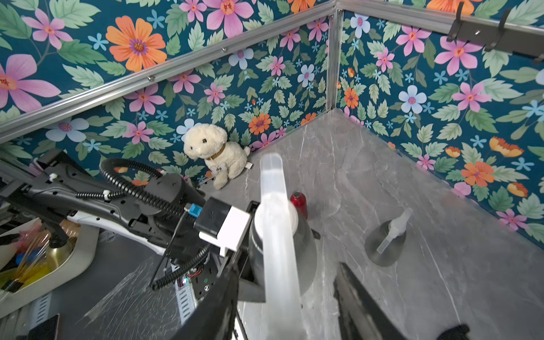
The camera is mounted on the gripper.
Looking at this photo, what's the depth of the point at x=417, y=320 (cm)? About 43.1 centimeters.
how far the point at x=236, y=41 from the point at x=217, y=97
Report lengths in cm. approx 17.6 centimeters
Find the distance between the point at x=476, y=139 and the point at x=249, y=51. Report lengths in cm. About 69.3 centimeters, straight-line.
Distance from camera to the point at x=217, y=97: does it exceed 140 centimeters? No.
